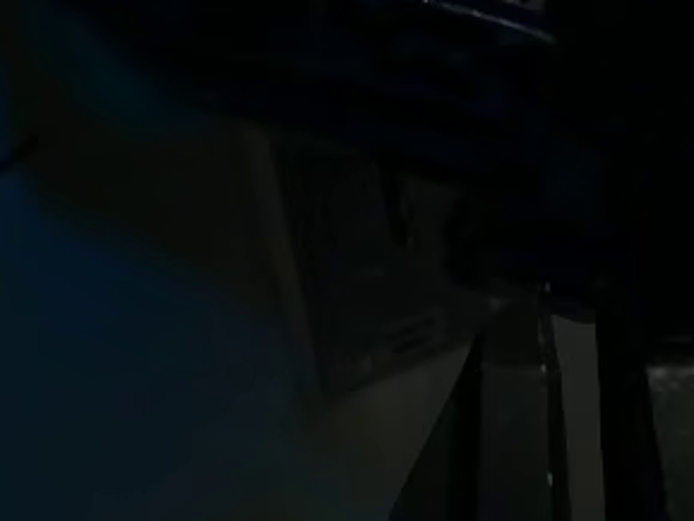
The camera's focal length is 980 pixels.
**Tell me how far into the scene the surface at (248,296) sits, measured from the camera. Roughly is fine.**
about 22 centimetres

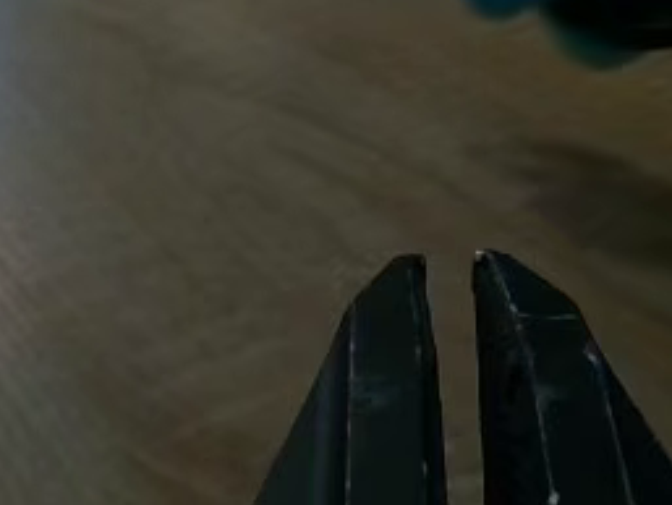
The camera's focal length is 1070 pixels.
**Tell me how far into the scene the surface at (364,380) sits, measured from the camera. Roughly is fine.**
about 8 centimetres

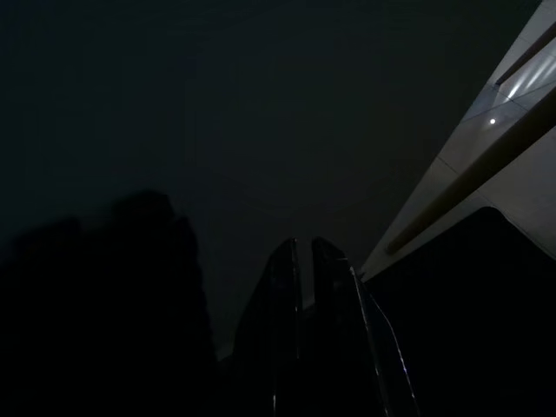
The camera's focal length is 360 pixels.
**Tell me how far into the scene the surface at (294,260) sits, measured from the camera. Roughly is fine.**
about 9 centimetres

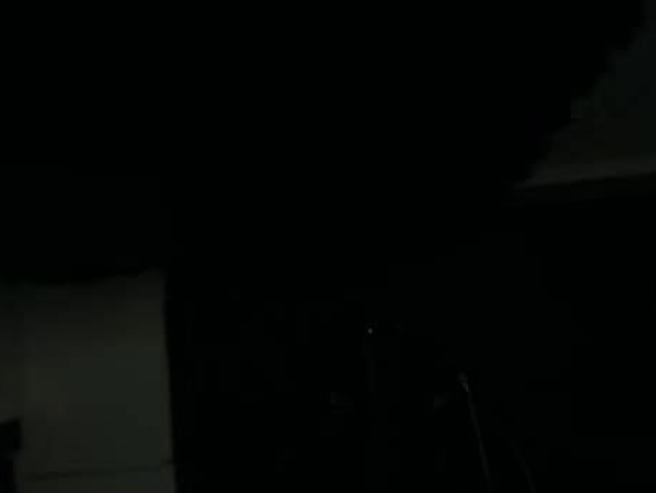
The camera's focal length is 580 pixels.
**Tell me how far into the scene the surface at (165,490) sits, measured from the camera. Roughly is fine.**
about 75 centimetres

